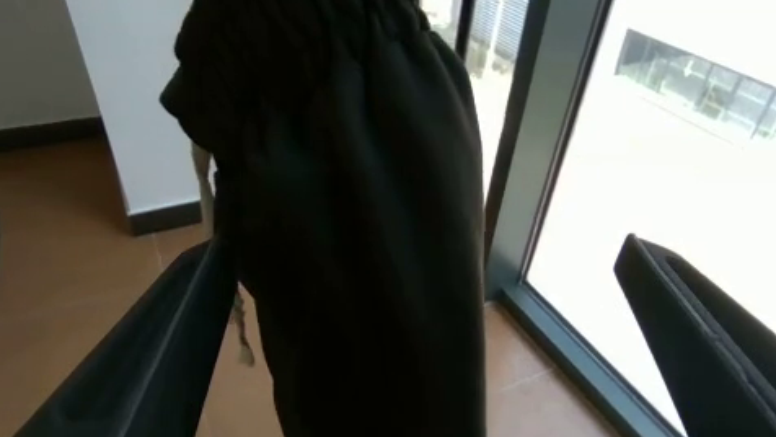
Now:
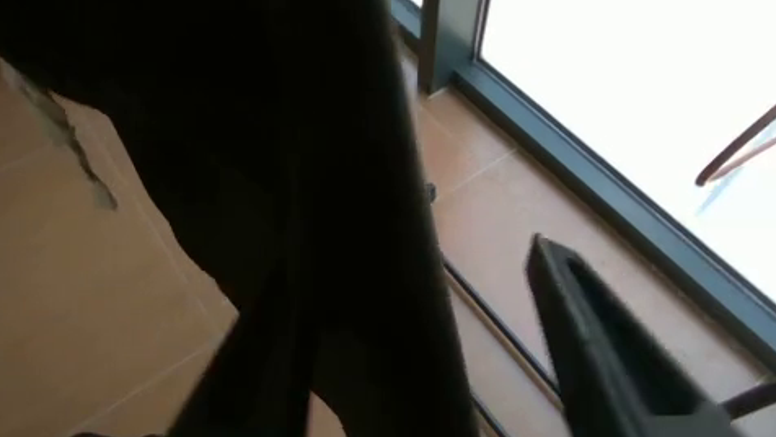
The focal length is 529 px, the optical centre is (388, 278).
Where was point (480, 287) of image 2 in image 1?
out of view
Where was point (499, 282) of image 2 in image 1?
out of view
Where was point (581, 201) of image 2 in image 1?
[614, 430]
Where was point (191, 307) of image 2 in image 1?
out of view
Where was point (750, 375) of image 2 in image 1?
out of view
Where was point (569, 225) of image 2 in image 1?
out of view
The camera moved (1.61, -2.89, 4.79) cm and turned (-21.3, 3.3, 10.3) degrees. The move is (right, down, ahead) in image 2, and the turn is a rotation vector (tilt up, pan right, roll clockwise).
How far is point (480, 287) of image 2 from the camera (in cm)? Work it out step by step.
Same point in image 1: out of view, so can't triangulate
Depth by eye ≈ 126.1 cm
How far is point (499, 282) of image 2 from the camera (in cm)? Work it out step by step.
Same point in image 1: out of view, so can't triangulate
Depth by eye ≈ 126.6 cm
